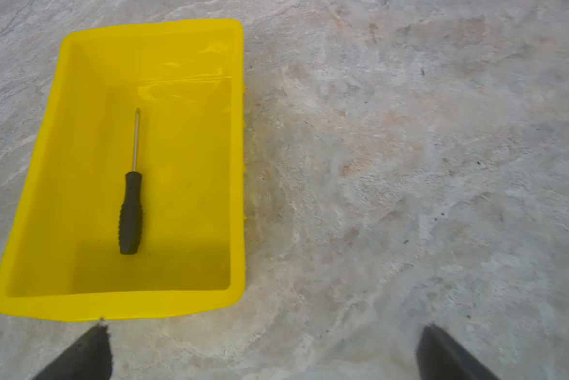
1. If I flick the yellow bin at pixel (117, 307) sideways toward whichever left-or-right border of the image is closest, does it go left or right?
left
2. Of the two sideways gaps around the screwdriver at pixel (132, 190), is the gap to the left border the smaller one?
yes
3. Which image direction, right or left, takes a centred tool toward the yellow bin at pixel (117, 307)?
left
